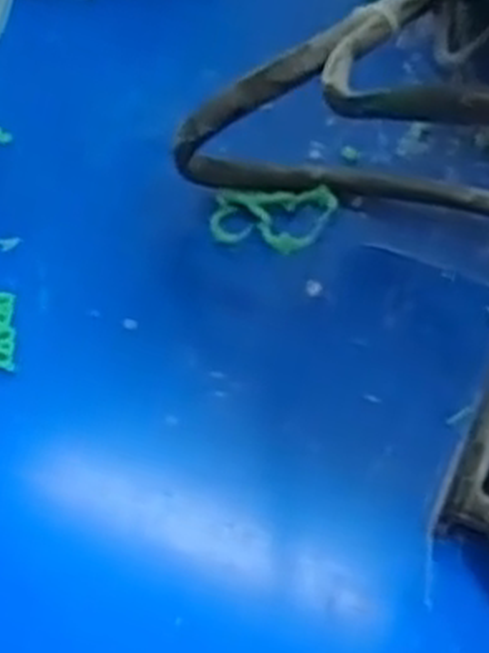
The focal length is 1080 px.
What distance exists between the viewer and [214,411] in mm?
275

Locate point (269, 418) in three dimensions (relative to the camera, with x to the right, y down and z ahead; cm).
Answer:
(0.6, 2.3, 27.6)

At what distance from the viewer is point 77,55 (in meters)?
0.35

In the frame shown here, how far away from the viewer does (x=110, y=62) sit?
13.68 inches

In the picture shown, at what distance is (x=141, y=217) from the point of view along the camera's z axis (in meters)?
0.31

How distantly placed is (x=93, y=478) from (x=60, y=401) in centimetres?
2.3

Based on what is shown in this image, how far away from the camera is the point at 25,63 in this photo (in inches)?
13.47

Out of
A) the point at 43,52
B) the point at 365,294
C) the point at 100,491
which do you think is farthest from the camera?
the point at 43,52

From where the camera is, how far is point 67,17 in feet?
1.18

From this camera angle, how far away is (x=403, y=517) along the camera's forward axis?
26.0cm

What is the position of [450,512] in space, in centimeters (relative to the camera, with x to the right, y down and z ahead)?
(4.6, 4.2, 25.0)

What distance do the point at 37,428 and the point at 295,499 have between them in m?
0.07

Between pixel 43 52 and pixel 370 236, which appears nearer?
pixel 370 236

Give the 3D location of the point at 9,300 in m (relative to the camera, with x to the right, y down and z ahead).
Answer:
(-0.063, -0.007, 0.287)

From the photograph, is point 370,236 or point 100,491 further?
point 370,236

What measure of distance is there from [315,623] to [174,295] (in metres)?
0.10

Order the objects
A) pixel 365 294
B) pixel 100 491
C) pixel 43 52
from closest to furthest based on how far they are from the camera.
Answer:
pixel 100 491 < pixel 365 294 < pixel 43 52

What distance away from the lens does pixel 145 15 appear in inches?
14.36

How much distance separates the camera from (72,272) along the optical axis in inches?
11.65

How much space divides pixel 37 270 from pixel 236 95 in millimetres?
78

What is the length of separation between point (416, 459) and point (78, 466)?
8.3 cm

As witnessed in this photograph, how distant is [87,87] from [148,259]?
2.83 inches
